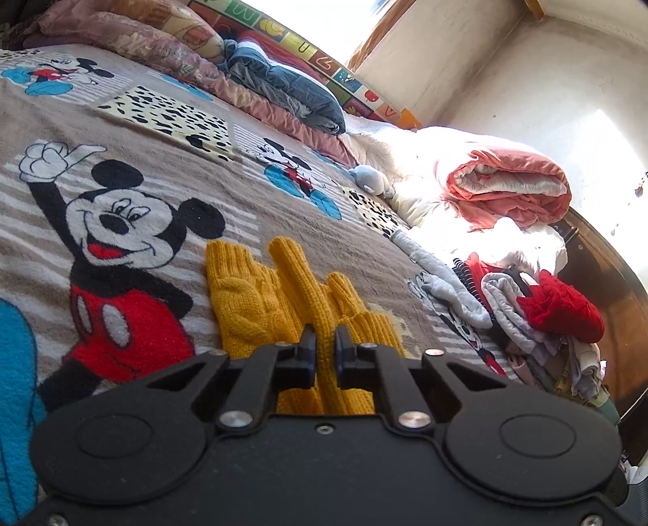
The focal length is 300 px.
depth of the point at 395,131:
140cm
range to the point at 244,162:
51cm
farther from camera (the point at 95,170 vs the point at 257,377):
the point at 95,170
foreground pick, the point at 239,268 vs the point at 539,135:
the point at 239,268
the point at 367,62 depth value:
144cm
line length the point at 367,62 to the point at 239,268:
168cm
